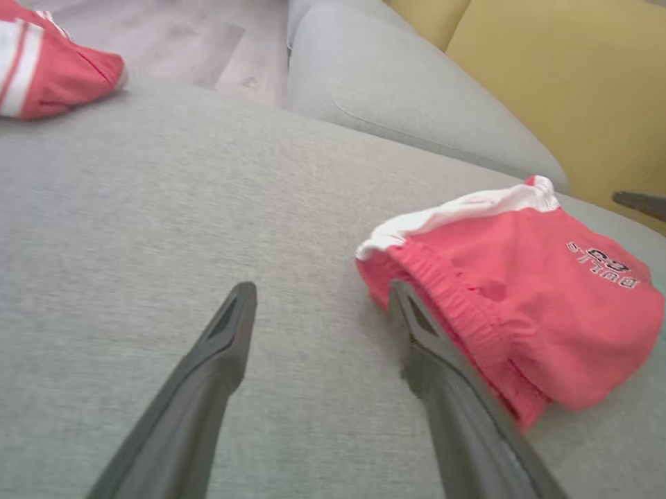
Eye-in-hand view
The distance between the lens and the waistband at pixel x=466, y=311 is 15.6 centimetres.
Measured from the camera, point x=485, y=84 is 113.9 centimetres away.
Taking depth into account, point x=561, y=77 and the waistband at pixel x=466, y=311 are 96.7 centimetres apart.
